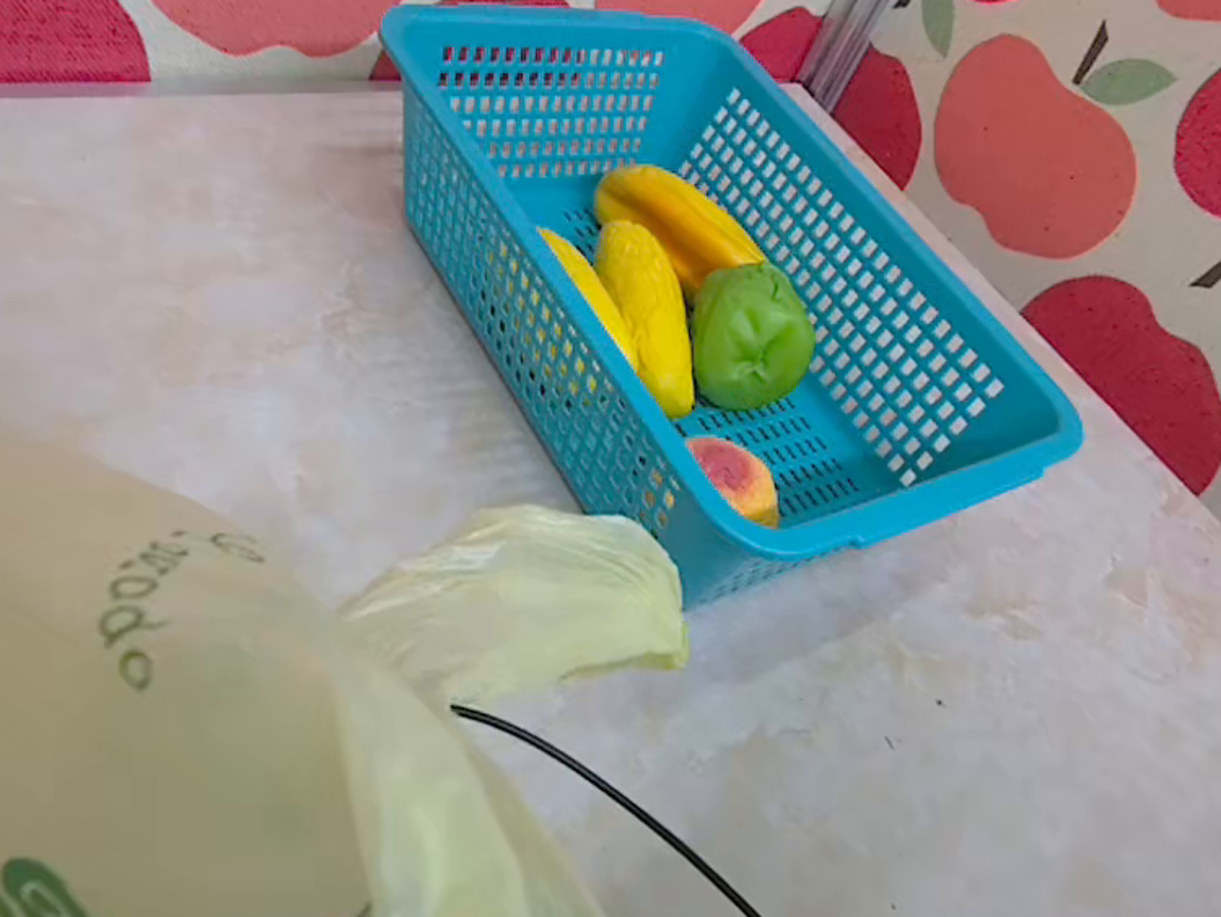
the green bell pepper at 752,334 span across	6.4 cm.
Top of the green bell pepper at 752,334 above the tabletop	7.1 cm.
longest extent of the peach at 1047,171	18.1 cm.
